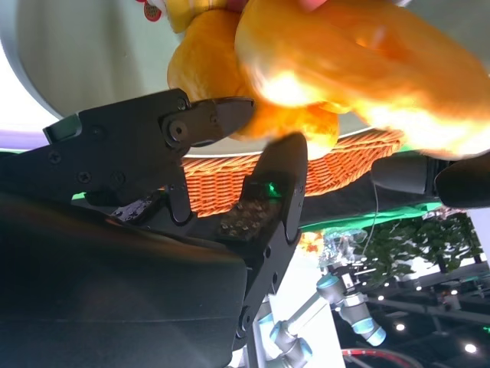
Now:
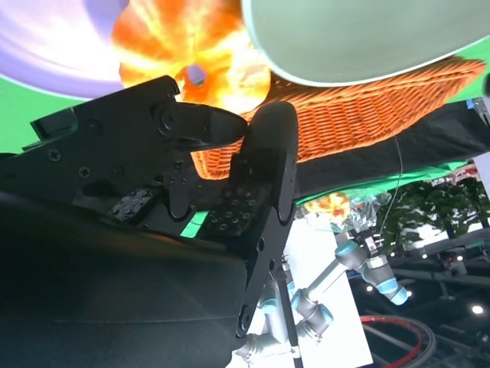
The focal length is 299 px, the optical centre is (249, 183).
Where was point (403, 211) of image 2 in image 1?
[395, 242]
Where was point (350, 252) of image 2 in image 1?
[331, 286]
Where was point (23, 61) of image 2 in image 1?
out of view
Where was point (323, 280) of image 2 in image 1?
[303, 313]
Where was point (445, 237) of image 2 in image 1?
[438, 270]
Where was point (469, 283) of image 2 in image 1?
[463, 319]
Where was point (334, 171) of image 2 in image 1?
[308, 207]
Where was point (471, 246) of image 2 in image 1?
[465, 280]
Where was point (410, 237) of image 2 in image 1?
[402, 269]
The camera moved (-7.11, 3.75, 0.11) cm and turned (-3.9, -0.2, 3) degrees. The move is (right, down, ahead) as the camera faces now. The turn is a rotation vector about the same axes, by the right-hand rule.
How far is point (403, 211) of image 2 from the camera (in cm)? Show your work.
In image 1: (395, 242)
Lens distortion: small
Without the rotation = (395, 242) rotated by (3.9, 0.2, -3) degrees = (397, 214)
Shift in x = 397 - 403 = -6 px, too small to triangulate
Depth by eye: about 381.3 cm
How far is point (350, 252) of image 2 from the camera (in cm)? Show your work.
In image 1: (331, 286)
Lens distortion: small
Without the rotation = (331, 286) rotated by (3.9, 0.2, -3) degrees = (335, 259)
Shift in x = 335 - 350 = -15 px
Pixels from centre = 335 - 249 = 86 px
Depth = (focal length * move right - pixels from centre * move ahead) / shift = (299 * (-7.11) - 86 * 0.11) / (-15) = (-2125.89 - 9.46) / (-15) = -2135.35 / (-15) = 142.4 cm
